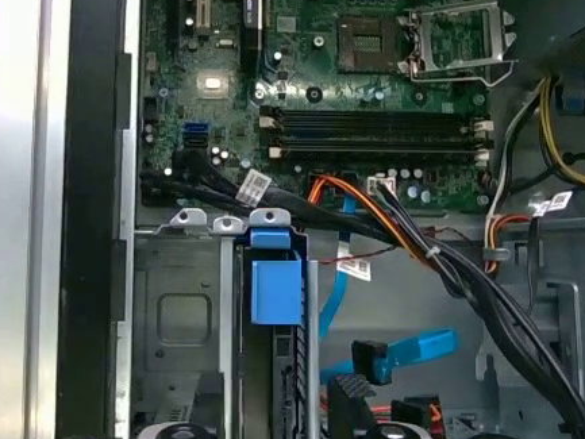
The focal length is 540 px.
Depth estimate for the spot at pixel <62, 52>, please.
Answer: Looks like 0.373 meters.
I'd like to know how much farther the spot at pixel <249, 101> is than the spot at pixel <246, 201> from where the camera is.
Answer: Around 0.067 meters deeper.
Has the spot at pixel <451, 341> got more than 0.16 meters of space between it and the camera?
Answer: yes
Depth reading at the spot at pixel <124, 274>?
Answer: It's 0.208 meters away.
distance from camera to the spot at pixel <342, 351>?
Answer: Its depth is about 0.387 meters.
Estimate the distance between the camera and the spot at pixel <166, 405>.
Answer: Estimated at 0.364 meters.
